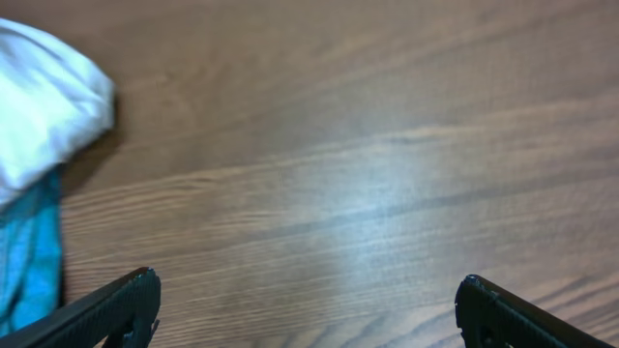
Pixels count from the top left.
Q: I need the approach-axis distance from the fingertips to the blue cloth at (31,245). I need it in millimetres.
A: Moving straight along its axis, the tool tip reaches the level of the blue cloth at (31,245) after 153 millimetres.
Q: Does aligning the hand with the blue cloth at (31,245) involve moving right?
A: no
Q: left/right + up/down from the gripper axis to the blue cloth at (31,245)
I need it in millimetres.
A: To line the gripper up with the blue cloth at (31,245) in its own frame, it should move 252 millimetres to the left and 109 millimetres down.
